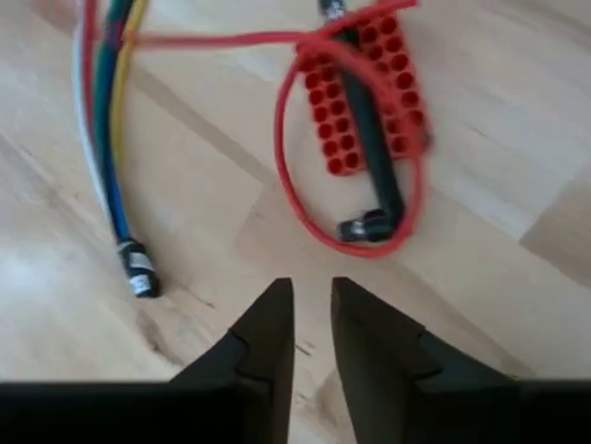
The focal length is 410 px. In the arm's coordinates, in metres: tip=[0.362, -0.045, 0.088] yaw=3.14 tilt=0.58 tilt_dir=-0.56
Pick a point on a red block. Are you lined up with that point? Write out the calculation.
Red block: at (395, 64)
Going straight down, the gripper lands at: (393, 255)
Gap right in the picture ~ 0.003 m
Gap up in the picture ~ 0.081 m
Picture right, in the arm's axes = (cos(yaw), sin(yaw)) = (cos(3.14), sin(3.14)) = (-1.000, 0.002)
Picture up, in the arm's axes = (-sin(yaw), cos(yaw)) = (-0.002, -1.000)
Move = gap right * picture right + gap up * picture up = 0.003 * (-1.000, 0.002) + 0.081 * (-0.002, -1.000) = (-0.003, -0.081) m
Goal = tip + move = (0.362, -0.045) + (-0.003, -0.081) = (0.359, -0.126) m
Length of the move = sqrt((-0.003)**2 + (-0.081)**2) = 0.081 m
Lined up (within 0.02 m)? 0.081 >= 0.02, so no
